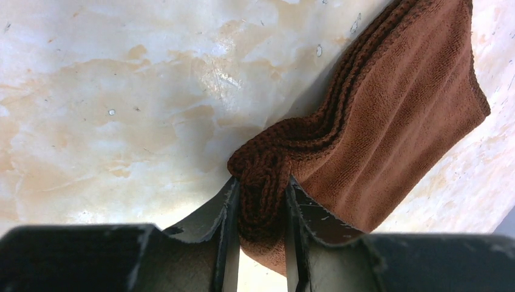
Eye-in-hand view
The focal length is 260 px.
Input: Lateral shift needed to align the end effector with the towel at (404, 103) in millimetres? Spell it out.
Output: Right ninety-one millimetres.
